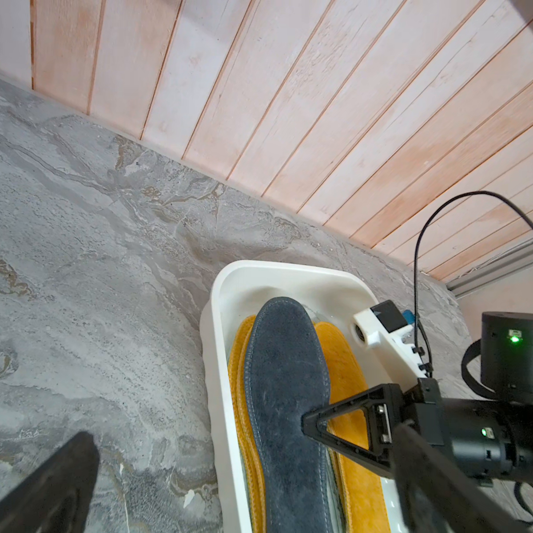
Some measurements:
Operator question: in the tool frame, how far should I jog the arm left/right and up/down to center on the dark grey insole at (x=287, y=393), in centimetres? right 4.1 and down 13.6
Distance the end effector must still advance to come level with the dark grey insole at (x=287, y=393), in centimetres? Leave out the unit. 14.3
